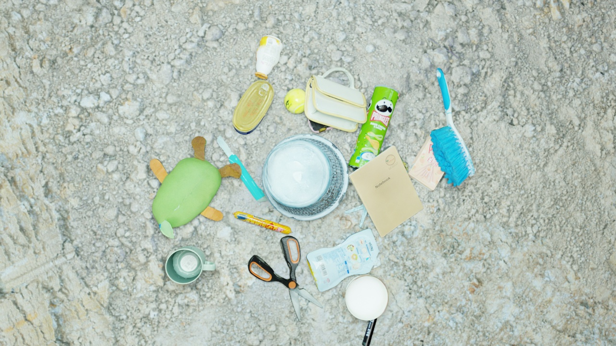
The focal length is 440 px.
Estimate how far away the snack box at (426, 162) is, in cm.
121.4
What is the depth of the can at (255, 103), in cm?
114.7
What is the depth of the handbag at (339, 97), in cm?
115.1
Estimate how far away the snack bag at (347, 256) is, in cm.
115.4
